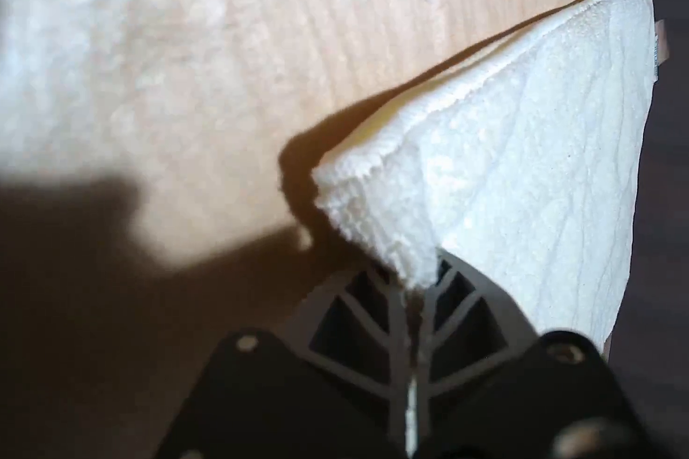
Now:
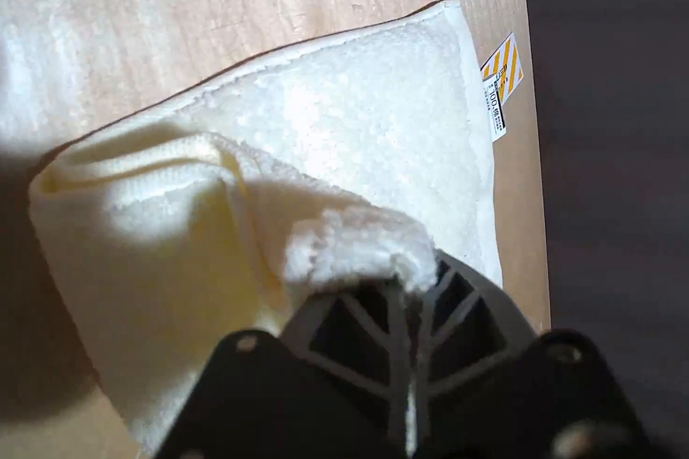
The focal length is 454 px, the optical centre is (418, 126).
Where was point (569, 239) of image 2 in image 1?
hidden
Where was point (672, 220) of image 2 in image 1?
out of view
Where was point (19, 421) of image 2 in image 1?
hidden
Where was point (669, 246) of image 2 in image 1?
[684, 253]
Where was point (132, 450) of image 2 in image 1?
hidden
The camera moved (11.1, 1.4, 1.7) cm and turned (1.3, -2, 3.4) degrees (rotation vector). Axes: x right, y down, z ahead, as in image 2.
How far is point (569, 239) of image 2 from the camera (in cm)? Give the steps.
Same point in image 1: hidden, so can't triangulate
Estimated depth: about 102.5 cm
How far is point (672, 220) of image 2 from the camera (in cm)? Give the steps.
Same point in image 1: out of view, so can't triangulate
Estimated depth: about 86.7 cm
